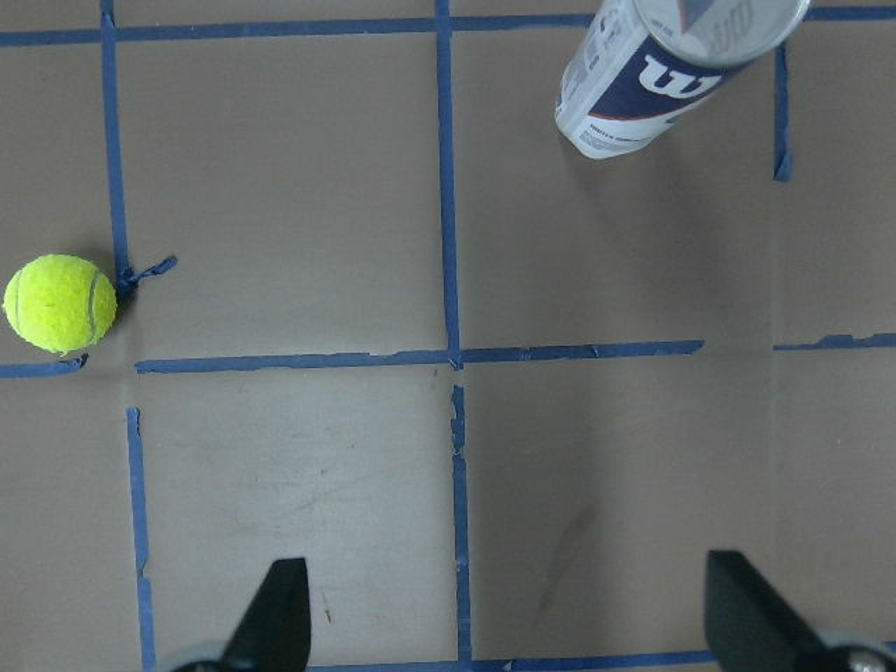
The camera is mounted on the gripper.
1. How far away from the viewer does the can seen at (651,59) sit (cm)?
Judging by eye, the can seen at (651,59) is 29 centimetres from the camera.
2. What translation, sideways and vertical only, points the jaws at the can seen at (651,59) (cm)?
The sideways and vertical offset from the gripper's axis to the can seen at (651,59) is 8 centimetres right and 17 centimetres up.
